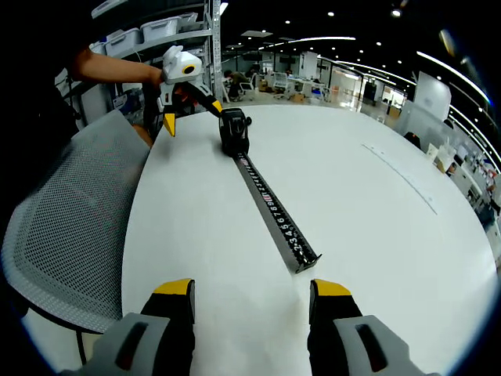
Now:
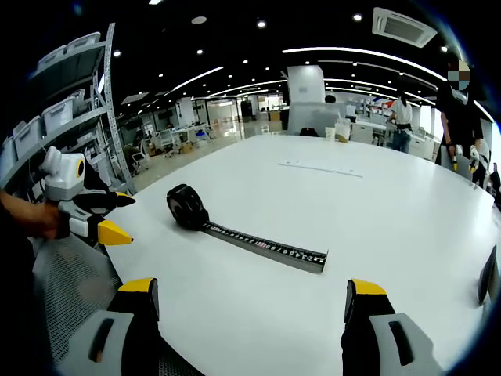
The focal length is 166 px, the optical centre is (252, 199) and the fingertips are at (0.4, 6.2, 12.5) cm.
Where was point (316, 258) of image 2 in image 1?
[302, 253]
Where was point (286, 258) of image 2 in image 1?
[275, 228]
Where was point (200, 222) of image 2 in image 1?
[236, 150]
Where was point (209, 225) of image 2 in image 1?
[242, 156]
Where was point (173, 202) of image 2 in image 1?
[221, 120]
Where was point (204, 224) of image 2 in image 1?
[239, 153]
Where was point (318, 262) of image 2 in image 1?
[300, 259]
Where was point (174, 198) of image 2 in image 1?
[222, 117]
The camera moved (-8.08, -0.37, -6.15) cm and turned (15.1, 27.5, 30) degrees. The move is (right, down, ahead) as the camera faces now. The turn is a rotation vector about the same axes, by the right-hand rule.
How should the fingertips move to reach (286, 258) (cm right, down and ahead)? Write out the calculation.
Match in image 1: (275, 228)
Lens distortion: small
Without the rotation = (275, 228) rotated by (-15.1, -27.5, -30) degrees = (221, 281)
Parallax in x = 221 - 286 = -65 px
Pixels from centre = 221 - 252 = -31 px
Depth = (focal length * move right - pixels from centre * move ahead) / parallax = (166 * (-8.08) - (-31) * (-6.15)) / (-65) = (-1341.28 - 190.65) / (-65) = -1531.93 / (-65) = 23.6 cm
Right of the camera ≈ 5.2 cm
Down from the camera ≈ 8.9 cm
From the fingertips = (right, down, depth) - fingertips = (5.2, 8.9, 23.6) - (0.4, 6.2, 12.5) = (4.8, 2.7, 11.1) cm
Between the fingers? no
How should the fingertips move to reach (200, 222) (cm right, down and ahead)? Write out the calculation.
Match in image 1: (236, 150)
Lens distortion: small
Without the rotation = (236, 150) rotated by (-15.1, -27.5, -30) degrees = (134, 229)
Parallax in x = 134 - 200 = -66 px
Pixels from centre = 134 - 252 = -118 px
Depth = (focal length * move right - pixels from centre * move ahead) / parallax = (166 * (-8.08) - (-118) * (-6.15)) / (-66) = (-1341.28 - 725.7) / (-66) = -2066.98 / (-66) = 31.3 cm
Right of the camera ≈ -10.4 cm
Down from the camera ≈ 4.5 cm
From the fingertips = (right, down, depth) - fingertips = (-10.4, 4.5, 31.3) - (0.4, 6.2, 12.5) = (-10.8, -1.7, 18.8) cm
Between the fingers? no
